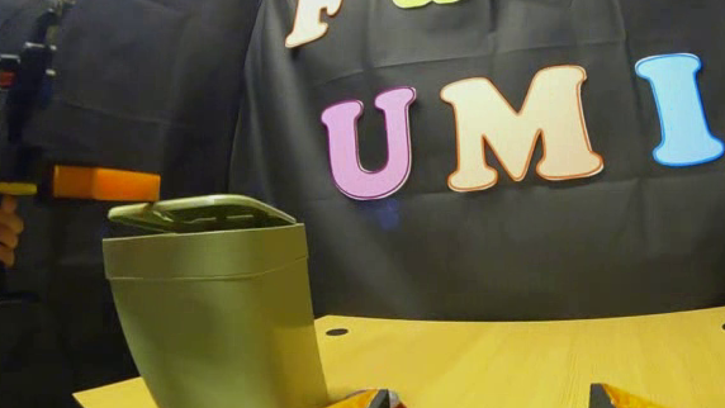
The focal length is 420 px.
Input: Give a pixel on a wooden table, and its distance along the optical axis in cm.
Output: (540,380), 46.3 centimeters
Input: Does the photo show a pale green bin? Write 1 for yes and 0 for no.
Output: 1
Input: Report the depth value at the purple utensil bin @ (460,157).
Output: I can't spot any purple utensil bin.
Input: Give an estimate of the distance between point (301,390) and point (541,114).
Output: ~74.3 centimeters
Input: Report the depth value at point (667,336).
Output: ~49.9 centimeters
